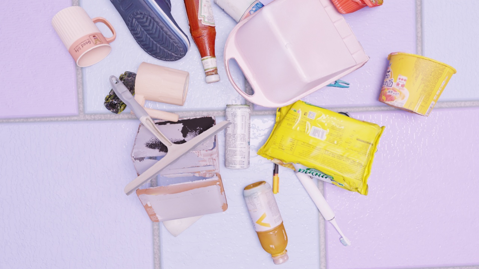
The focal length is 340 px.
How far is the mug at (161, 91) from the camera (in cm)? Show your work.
Opposite edges: (134, 86), (186, 98)
Actual span ≈ 11.8 cm
Span in the image = sqrt((186 - 134)^2 + (98 - 86)^2) = 53 px
Depth = focal length * actual span / span in the image = 340 * 11.8 / 53 = 75.7 cm
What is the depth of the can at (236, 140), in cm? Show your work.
Opposite edges: (238, 104), (236, 169)
Actual span ≈ 14.8 cm
Span in the image = sqrt((238 - 236)^2 + (169 - 104)^2) = 65 px
Depth = focal length * actual span / span in the image = 340 * 14.8 / 65 = 77.4 cm
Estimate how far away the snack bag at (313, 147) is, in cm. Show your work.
Opposite edges: (257, 152), (368, 188)
Actual span ≈ 25.4 cm
Span in the image = sqrt((368 - 257)^2 + (188 - 152)^2) = 117 px
Depth = focal length * actual span / span in the image = 340 * 25.4 / 117 = 73.8 cm
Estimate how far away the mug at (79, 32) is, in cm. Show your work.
Opposite edges: (67, 7), (101, 60)
Actual span ≈ 14.1 cm
Span in the image = sqrt((101 - 67)^2 + (60 - 7)^2) = 63 px
Depth = focal length * actual span / span in the image = 340 * 14.1 / 63 = 76.1 cm
